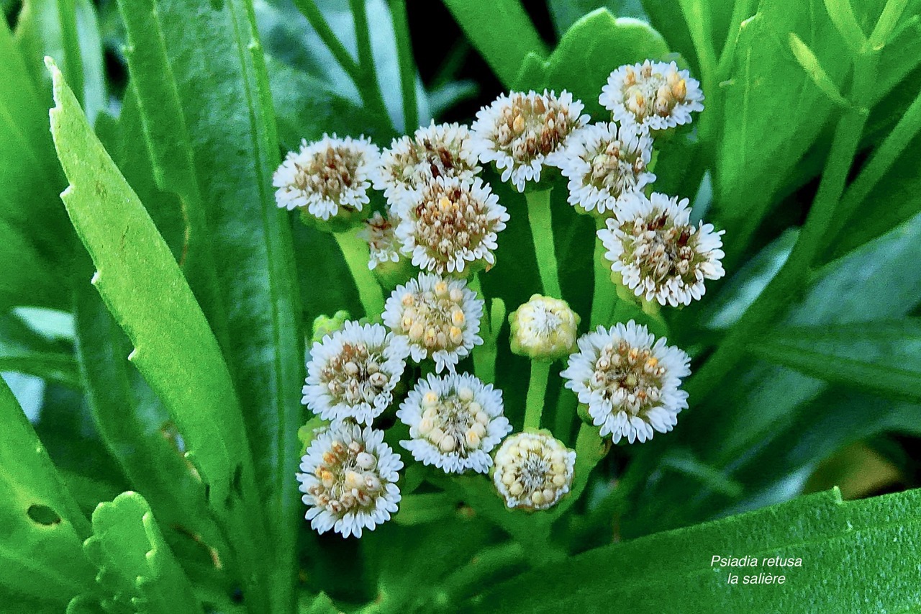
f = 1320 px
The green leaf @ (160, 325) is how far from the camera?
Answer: approximately 0.086 metres
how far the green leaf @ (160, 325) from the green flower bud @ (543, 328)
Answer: approximately 0.026 metres
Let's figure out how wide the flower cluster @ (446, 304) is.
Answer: approximately 0.032 metres
